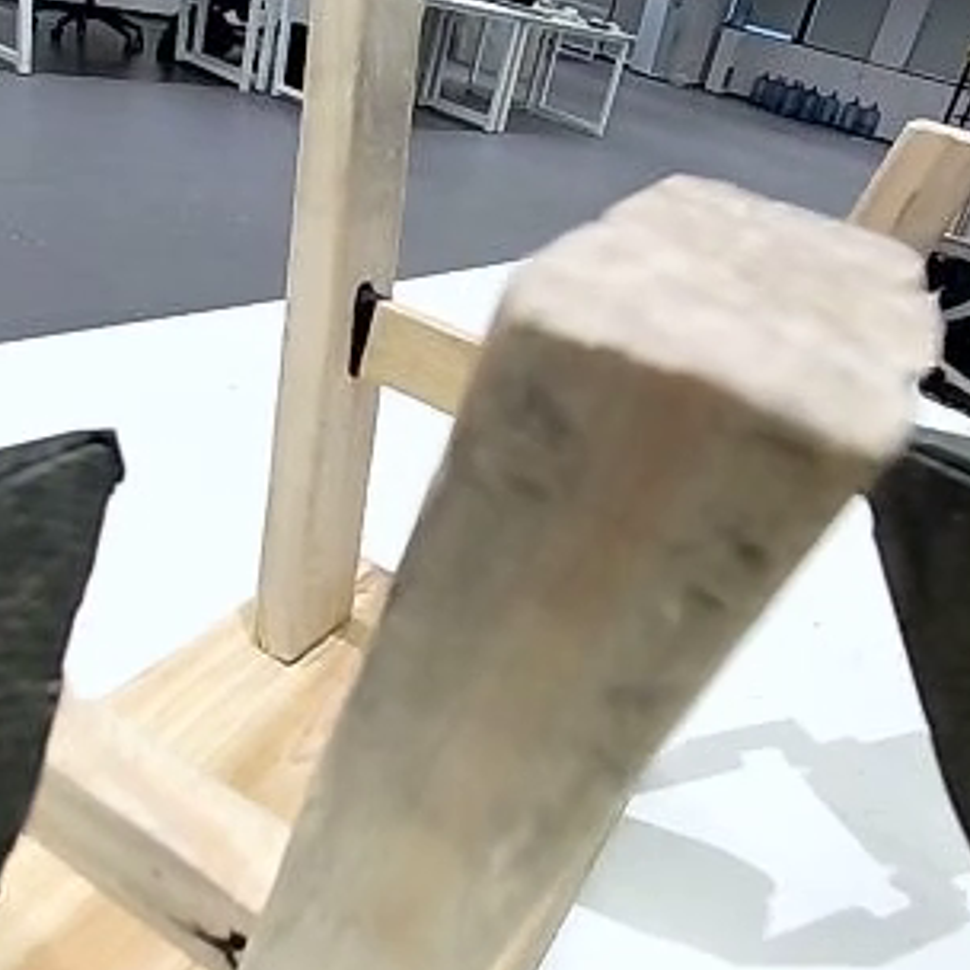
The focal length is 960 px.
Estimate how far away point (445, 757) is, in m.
0.100
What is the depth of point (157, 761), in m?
0.183
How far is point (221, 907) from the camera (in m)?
0.169
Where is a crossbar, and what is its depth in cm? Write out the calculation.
Position in the image: (435, 355)
Edges: (401, 393), (432, 316)
Apparent size = √((432 − 401)² + (393 − 316)²) = 83 px
Real size ≈ 2.4 cm
Distance = focal length × real size ÷ apparent size = 960 × 2.4 ÷ 83 = 27.8 cm
